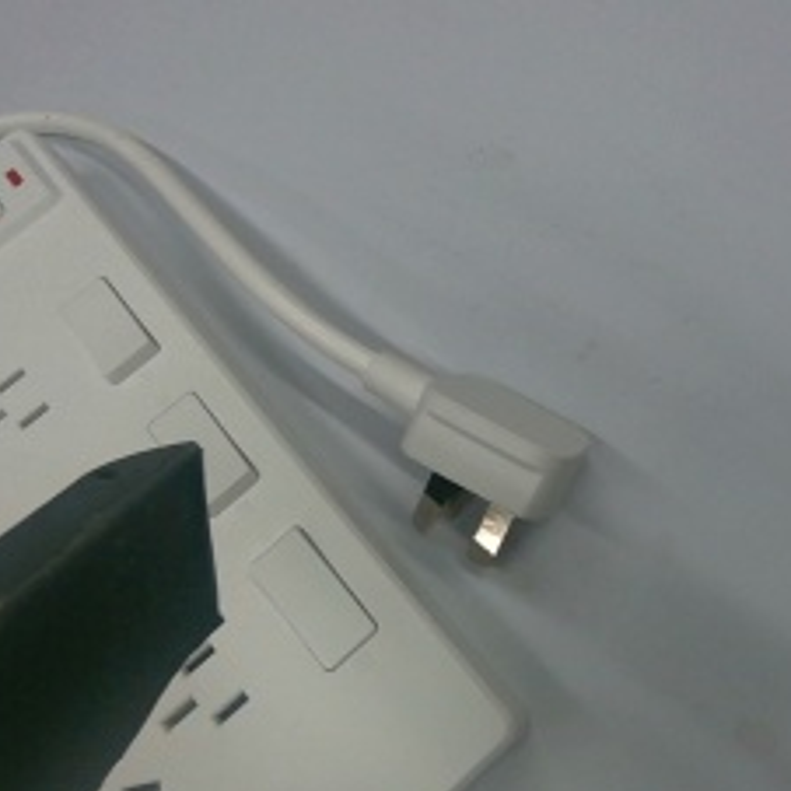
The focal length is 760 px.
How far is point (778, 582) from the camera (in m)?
0.175
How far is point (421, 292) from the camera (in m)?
0.210
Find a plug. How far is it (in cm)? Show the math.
Pixel: (498, 449)
Edge pixels: (407, 426), (553, 508)
Size in the image = √((553 - 407)² + (508 - 426)²) = 167 px
Real size ≈ 3.6 cm
Distance from the camera = focal length × real size / size in the image = 760 × 3.6 / 167 = 16.4 cm
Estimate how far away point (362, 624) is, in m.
0.157
